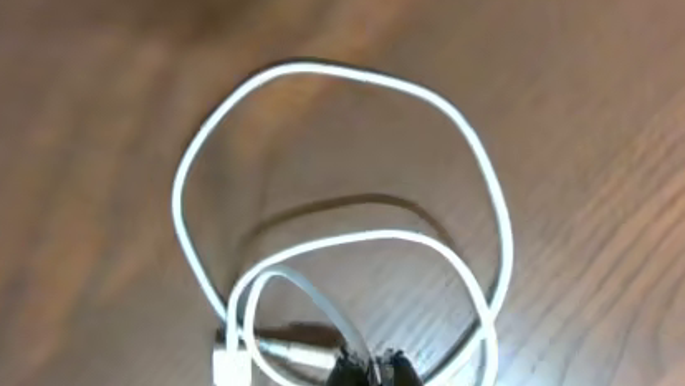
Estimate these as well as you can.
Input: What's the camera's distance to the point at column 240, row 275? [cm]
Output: 19.6 cm.
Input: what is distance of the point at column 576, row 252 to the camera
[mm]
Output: 203 mm.
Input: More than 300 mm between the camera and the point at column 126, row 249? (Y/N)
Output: N.
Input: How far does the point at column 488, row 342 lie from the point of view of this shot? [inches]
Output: 8.1 in.
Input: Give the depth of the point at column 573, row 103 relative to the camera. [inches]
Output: 7.7 in.
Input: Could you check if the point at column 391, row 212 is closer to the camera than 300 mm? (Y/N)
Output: Y.
